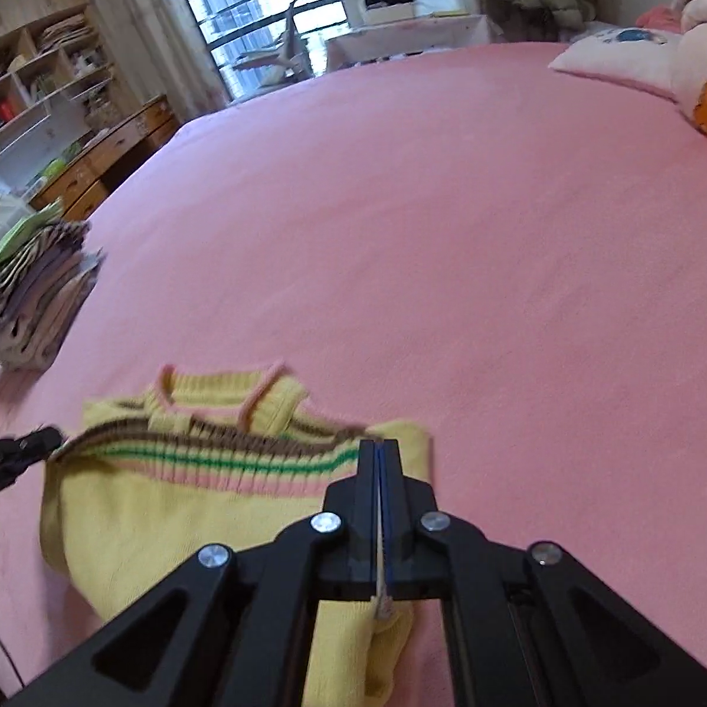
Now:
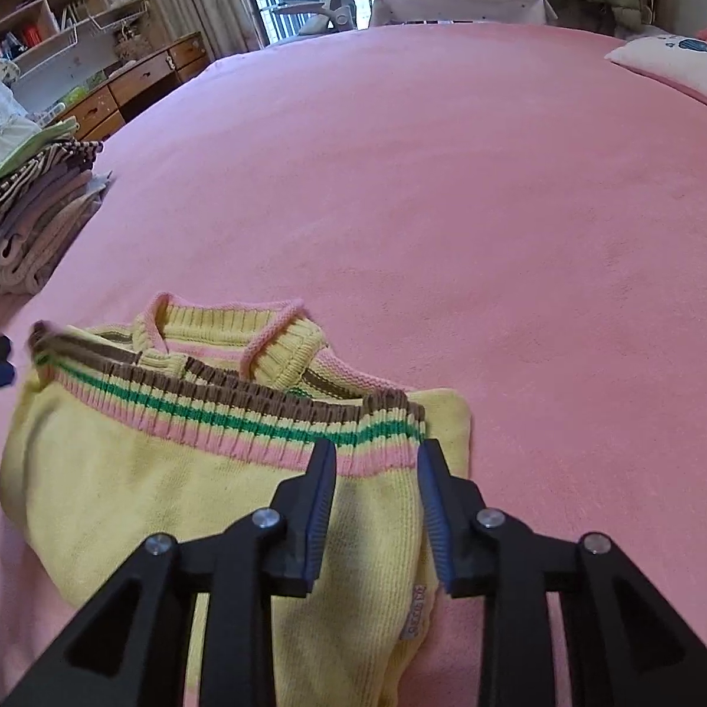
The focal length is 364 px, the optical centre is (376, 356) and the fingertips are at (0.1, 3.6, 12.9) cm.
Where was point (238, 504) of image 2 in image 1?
[247, 528]
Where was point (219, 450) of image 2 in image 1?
[227, 487]
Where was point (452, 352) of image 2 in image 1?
[413, 387]
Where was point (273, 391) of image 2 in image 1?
[266, 438]
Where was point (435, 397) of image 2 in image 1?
[395, 426]
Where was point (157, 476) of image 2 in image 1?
[179, 514]
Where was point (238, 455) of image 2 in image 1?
[243, 489]
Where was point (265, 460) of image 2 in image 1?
[264, 491]
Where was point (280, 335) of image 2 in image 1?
[268, 392]
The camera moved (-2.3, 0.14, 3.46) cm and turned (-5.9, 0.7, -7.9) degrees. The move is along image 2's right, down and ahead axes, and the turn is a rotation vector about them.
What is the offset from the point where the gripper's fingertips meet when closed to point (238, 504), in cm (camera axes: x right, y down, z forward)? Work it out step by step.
Same point in image 1: (247, 528)
Lens distortion: too large to triangulate
Estimated depth ≈ 14.3 cm
Right of the camera ≈ -6.1 cm
Down from the camera ≈ 6.5 cm
Offset = (right, down, depth) - fingertips = (-6.1, 6.5, 14.3) - (0.1, 3.6, 12.9) = (-6.2, 2.9, 1.4) cm
If I closed now, would that point be between the fingertips? no
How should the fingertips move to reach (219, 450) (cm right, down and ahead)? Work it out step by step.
Same point in image 1: (227, 487)
Lens distortion: too large to triangulate
Estimated depth ≈ 16.1 cm
Right of the camera ≈ -7.6 cm
Down from the camera ≈ 4.6 cm
Offset = (right, down, depth) - fingertips = (-7.6, 4.6, 16.1) - (0.1, 3.6, 12.9) = (-7.7, 1.0, 3.2) cm
If I closed now, would that point be between the fingertips? no
